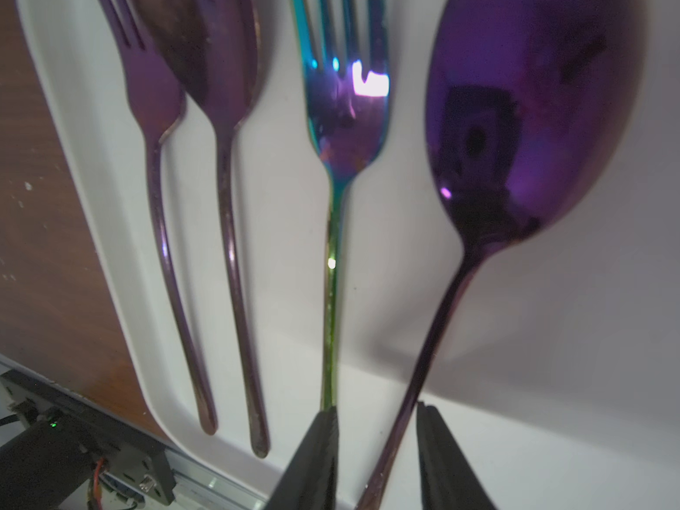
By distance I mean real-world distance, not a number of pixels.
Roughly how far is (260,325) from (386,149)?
86mm

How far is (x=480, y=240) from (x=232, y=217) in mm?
82

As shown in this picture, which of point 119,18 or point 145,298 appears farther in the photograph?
point 145,298

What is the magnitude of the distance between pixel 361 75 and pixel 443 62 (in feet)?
0.063

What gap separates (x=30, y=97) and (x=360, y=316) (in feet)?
0.542

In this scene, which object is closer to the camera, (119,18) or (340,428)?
(119,18)

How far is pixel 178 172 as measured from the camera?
11.1cm

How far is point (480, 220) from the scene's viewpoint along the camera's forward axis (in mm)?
66

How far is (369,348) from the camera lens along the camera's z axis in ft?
0.344

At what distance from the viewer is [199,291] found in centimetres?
13.4

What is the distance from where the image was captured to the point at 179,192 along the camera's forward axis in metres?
0.115

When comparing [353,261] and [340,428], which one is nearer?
[353,261]

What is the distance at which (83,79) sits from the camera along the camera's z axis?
11.1 cm

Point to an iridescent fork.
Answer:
(334, 131)

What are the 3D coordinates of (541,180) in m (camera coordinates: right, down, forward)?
(0.041, -0.014, 0.057)

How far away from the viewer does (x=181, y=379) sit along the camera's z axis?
172 millimetres

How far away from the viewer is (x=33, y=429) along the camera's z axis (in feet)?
0.908

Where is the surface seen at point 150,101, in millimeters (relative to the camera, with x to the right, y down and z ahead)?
(-59, -45, 98)
